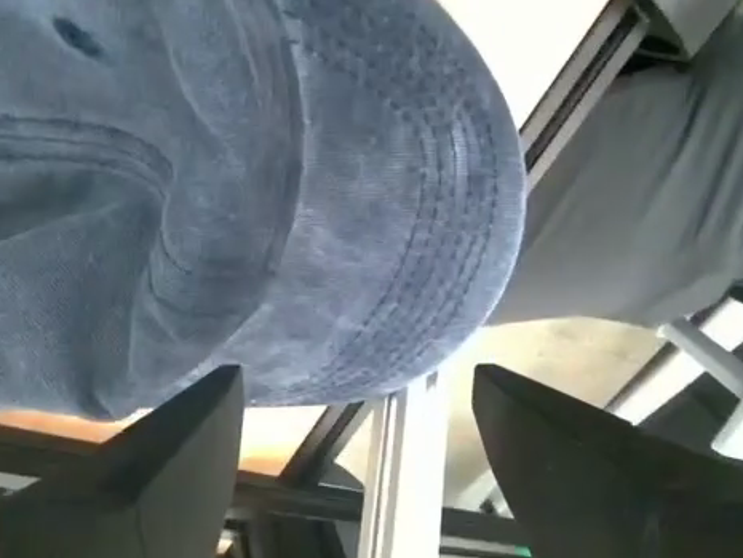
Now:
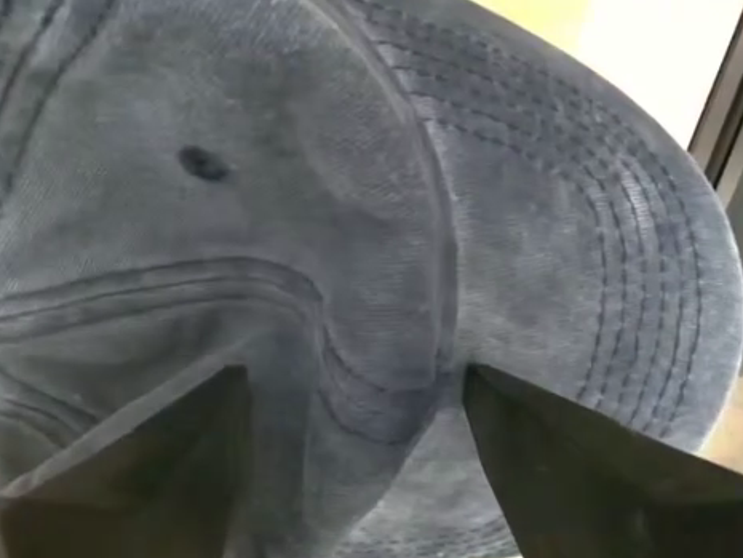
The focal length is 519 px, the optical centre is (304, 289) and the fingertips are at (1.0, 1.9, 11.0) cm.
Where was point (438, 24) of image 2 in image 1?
out of view
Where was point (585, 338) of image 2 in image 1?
[393, 258]
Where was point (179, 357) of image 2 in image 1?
[49, 208]
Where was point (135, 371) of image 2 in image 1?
[2, 212]
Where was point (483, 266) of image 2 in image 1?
[322, 186]
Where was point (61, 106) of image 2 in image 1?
out of view
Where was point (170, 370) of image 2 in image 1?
[37, 219]
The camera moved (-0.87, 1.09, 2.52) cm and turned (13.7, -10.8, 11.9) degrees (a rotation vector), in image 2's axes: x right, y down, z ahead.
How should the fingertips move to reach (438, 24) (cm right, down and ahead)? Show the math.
In image 1: out of view, so can't triangulate
Depth by eye: about 9.2 cm
Right of the camera = (x - centre x) * depth / focal length = (438 - 304) * 9.2 / 519 = 2.4 cm
Down from the camera = (y - centre y) * depth / focal length = (24 - 289) * 9.2 / 519 = -4.7 cm
From the fingertips = (right, down, depth) - fingertips = (2.4, -4.7, 9.2) - (1.0, 1.9, 11.0) = (1.4, -6.6, -1.8) cm
Would the fingertips close on that exact spot? no
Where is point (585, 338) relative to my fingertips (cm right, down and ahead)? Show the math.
In image 1: (393, 258)
Lens distortion: small
With the camera's turn undone = (393, 258) rotated by (-13.7, 10.8, -11.9) degrees = (504, 355)
Disparity in x = 504 - 585 = -81 px
Pixels from centre = 504 - 304 = 200 px
Depth = (focal length * move right - pixels from centre * move ahead) / disparity = (519 * (-0.87) - 200 * 2.52) / (-81) = (-451.53 - 504) / (-81) = -955.53 / (-81) = 11.8 cm
Right of the camera = (x - centre x) * depth / focal length = (585 - 304) * 11.8 / 519 = 6.4 cm
Down from the camera = (y - centre y) * depth / focal length = (338 - 289) * 11.8 / 519 = 1.1 cm
From the fingertips = (right, down, depth) - fingertips = (6.4, 1.1, 11.8) - (1.0, 1.9, 11.0) = (5.4, -0.8, 0.8) cm
Would the fingertips close on that exact spot? no
